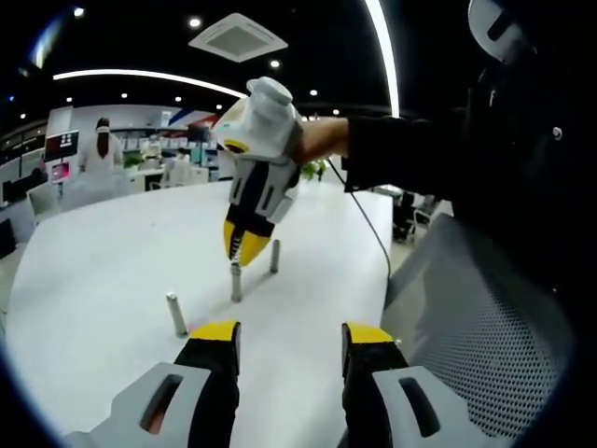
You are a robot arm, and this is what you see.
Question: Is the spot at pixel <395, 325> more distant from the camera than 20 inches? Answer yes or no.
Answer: No

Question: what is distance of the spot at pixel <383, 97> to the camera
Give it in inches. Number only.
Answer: 123.7

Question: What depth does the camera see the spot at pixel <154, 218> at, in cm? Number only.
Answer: 51.5

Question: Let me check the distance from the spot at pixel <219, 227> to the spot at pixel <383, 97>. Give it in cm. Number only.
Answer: 432.4

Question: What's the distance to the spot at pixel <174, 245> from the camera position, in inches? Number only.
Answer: 14.6

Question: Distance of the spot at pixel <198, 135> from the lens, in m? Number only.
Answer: 4.018

